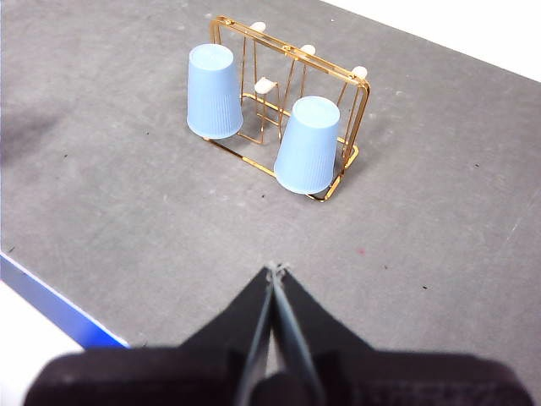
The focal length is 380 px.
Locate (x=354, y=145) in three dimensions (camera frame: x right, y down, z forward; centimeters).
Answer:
(12.4, -9.0, 61.2)

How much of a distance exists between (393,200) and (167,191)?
32.6cm

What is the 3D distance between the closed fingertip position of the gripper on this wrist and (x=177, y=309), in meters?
0.356

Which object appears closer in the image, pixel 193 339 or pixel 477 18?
pixel 193 339

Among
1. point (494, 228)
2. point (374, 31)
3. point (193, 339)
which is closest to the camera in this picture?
point (193, 339)

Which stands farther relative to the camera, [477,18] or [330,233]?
[477,18]

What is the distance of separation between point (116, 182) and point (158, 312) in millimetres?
204

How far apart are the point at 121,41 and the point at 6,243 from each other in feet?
1.404

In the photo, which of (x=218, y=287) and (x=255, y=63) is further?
(x=255, y=63)

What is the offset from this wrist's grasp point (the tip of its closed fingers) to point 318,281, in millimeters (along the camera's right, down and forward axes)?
(52, 75, 350)

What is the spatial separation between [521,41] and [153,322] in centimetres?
77.8

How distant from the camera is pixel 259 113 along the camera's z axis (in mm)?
640

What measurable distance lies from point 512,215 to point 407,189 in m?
0.152

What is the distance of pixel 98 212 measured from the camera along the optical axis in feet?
1.689

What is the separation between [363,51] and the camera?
29.52 inches

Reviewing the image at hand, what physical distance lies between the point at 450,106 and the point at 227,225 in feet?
1.477

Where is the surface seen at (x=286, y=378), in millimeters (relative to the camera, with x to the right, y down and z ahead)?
(2, 44, 94)

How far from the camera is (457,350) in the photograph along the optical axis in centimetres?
44.7

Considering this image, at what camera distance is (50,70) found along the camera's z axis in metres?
0.660

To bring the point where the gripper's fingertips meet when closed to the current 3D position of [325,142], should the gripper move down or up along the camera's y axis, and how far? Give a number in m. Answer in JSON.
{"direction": "up", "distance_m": 0.095}

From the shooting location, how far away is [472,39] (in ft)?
2.443

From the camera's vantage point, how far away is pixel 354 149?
608 mm

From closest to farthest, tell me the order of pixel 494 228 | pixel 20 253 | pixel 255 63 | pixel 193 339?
pixel 193 339, pixel 20 253, pixel 494 228, pixel 255 63

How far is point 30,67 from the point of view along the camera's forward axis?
66.2cm

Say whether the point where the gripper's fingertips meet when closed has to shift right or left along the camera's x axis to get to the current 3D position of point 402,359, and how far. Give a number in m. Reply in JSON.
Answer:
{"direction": "right", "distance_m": 0.019}

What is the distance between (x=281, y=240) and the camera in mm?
512

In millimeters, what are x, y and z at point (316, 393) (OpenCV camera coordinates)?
(7, 36, 71)
